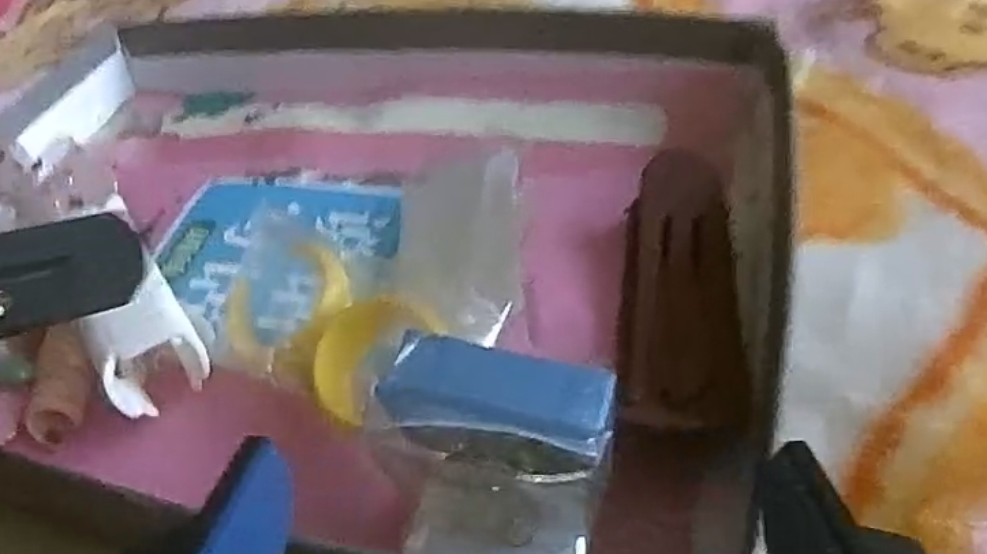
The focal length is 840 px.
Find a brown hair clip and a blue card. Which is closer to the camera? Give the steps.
Brown hair clip: pixel (675, 289), depth: about 22.2 cm
Blue card: pixel (500, 426), depth: about 14.4 cm
Comparison: 14.4 < 22.2
Answer: blue card
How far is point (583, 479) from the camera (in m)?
0.14
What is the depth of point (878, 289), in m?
0.22
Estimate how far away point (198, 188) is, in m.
0.30
